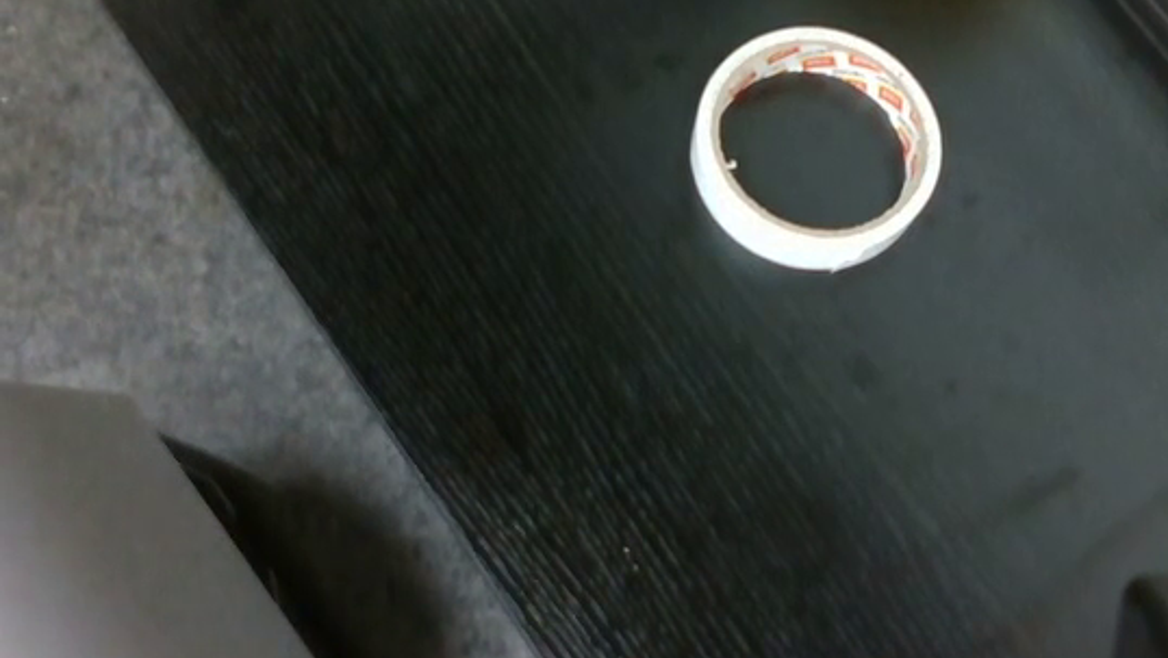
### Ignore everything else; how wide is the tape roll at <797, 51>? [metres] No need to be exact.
About 0.09 m, judging by the image.

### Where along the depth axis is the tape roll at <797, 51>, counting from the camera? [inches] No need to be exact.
The tape roll at <797, 51> sits about 20 in away.

